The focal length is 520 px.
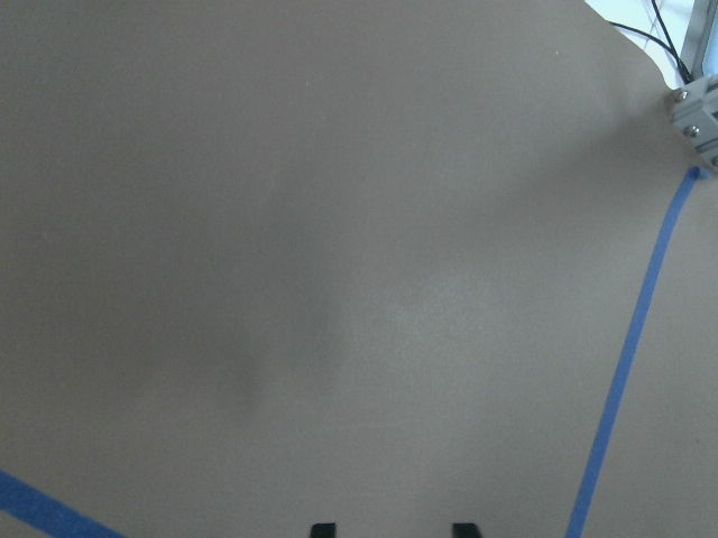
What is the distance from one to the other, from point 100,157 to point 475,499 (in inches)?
8.95

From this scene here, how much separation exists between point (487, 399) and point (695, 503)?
160 millimetres

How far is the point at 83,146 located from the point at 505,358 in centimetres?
22.0

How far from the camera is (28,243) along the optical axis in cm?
19.5

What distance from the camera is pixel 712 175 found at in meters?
0.377

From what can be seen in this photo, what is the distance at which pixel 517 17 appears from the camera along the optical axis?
1.070ft

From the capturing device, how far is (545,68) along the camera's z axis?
327 millimetres

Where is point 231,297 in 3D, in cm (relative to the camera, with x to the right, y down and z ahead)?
(-5.4, 1.1, 22.1)

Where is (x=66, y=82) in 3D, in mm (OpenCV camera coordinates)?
(-119, -77, 211)

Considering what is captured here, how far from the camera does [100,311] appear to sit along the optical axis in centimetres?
20.0

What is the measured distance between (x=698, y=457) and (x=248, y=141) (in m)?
0.320

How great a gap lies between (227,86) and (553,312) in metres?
0.208

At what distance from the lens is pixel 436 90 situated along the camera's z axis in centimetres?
28.8

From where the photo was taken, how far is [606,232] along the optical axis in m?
0.321

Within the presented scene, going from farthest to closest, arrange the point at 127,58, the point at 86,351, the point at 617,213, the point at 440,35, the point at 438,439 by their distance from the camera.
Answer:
the point at 617,213
the point at 440,35
the point at 438,439
the point at 127,58
the point at 86,351

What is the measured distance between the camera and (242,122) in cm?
23.8

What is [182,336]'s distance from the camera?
0.211m

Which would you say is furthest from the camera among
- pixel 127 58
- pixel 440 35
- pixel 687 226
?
pixel 687 226

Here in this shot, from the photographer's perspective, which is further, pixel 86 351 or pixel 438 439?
pixel 438 439

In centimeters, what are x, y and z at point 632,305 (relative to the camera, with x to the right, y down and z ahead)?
(16.7, 2.1, 31.8)

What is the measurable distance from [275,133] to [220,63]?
0.040m

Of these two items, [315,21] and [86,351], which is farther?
[315,21]
